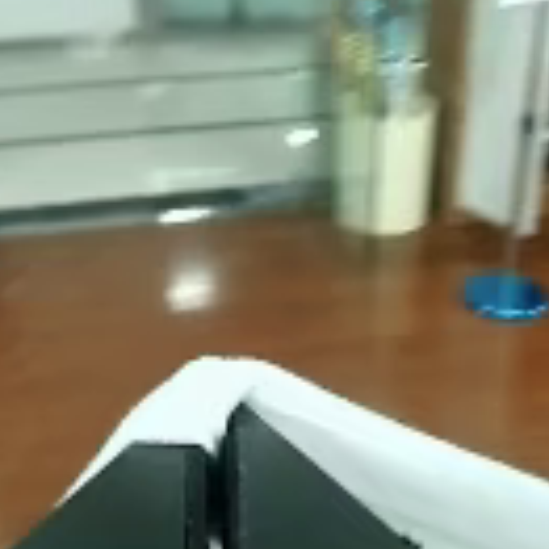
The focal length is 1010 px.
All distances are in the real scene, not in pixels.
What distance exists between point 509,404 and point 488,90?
2.964 feet

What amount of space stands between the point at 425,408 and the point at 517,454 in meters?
0.233

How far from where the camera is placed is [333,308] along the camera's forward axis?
2645mm

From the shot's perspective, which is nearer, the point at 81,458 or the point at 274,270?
the point at 81,458

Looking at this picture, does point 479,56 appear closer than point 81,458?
No

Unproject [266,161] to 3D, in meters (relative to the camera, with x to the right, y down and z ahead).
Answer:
(-0.025, -0.328, 2.924)

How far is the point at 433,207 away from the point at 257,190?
0.531 metres

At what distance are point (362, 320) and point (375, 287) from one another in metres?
0.172

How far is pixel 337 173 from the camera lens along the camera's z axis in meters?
2.970

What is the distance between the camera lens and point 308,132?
2.894 metres

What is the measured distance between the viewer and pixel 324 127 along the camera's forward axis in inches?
114.16

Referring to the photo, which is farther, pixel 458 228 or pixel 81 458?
pixel 458 228

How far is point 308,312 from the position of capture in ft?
8.618

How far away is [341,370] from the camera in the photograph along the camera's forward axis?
94.91 inches

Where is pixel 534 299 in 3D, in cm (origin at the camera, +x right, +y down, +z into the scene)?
(68.9, 6.7, 270.4)

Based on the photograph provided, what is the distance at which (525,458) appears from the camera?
2155 millimetres

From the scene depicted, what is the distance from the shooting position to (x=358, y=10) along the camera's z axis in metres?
2.731

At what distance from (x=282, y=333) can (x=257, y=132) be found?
2.131 ft

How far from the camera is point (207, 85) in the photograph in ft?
9.084

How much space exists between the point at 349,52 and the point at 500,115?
1.449 feet

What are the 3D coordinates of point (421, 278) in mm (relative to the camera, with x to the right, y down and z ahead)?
(403, 12, 2790)
